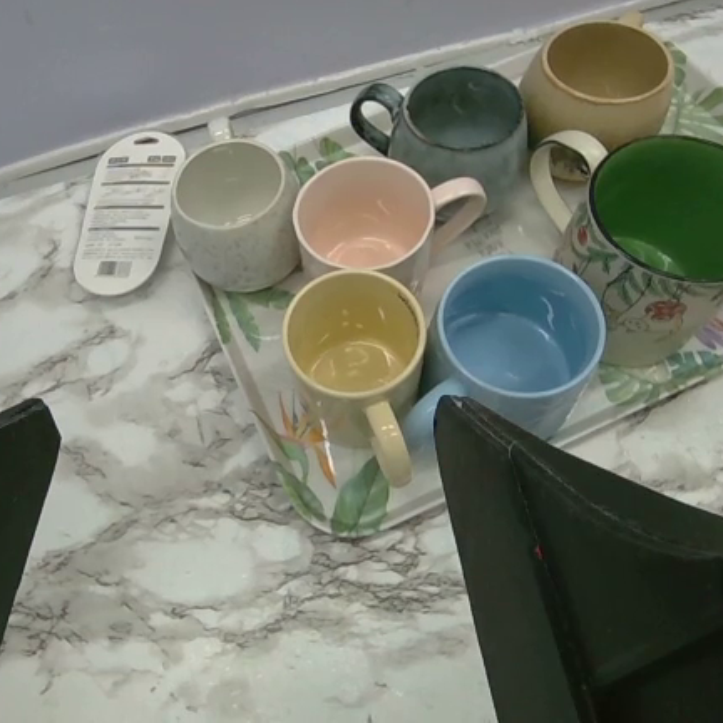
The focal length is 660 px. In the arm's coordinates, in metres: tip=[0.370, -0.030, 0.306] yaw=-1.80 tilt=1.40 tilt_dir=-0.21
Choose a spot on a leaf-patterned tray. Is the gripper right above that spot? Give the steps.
Leaf-patterned tray: pixel (338, 489)
Going straight down, the gripper lands at: (321, 598)
Error right in the image ≈ 0.016 m
Error up in the image ≈ 0.065 m
Image right, in the arm's axes = (cos(yaw), sin(yaw)) = (cos(-1.80), sin(-1.80)) = (-0.227, -0.974)
Image up, in the arm's axes = (-sin(yaw), cos(yaw)) = (0.974, -0.227)
Move = error right * image right + error up * image up = 0.016 * (-0.227, -0.974) + 0.065 * (0.974, -0.227) = (0.060, -0.030) m
Target = tip + move = (0.370, -0.030) + (0.060, -0.030) = (0.430, -0.060) m
Distance to move = sqrt(0.060^2 + (-0.030)^2) = 0.067 m
Lined up (within 0.02 m)? 0.067 >= 0.02, so no
